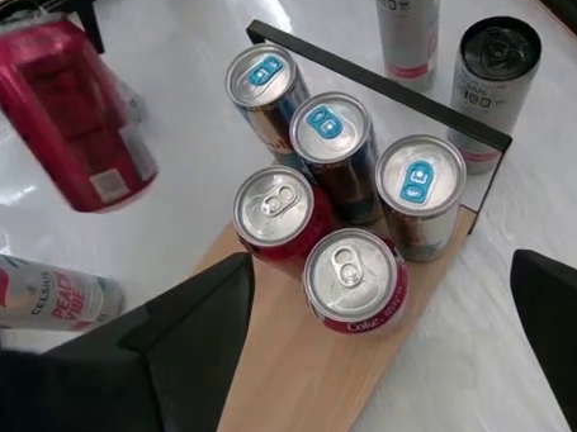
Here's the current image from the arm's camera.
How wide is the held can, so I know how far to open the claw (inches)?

about 2.7 in

